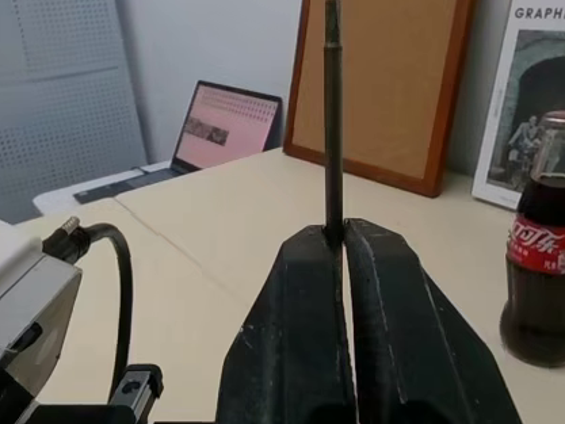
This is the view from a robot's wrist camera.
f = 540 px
Relative to the camera, the spot at pixel (107, 413) sits at a depth of 15.7 centimeters.
Looking at the spot at pixel (499, 403) and the spot at pixel (465, 65), the one further back is the spot at pixel (465, 65).
By my estimate, the spot at pixel (190, 132) is 128.5 centimeters from the camera.
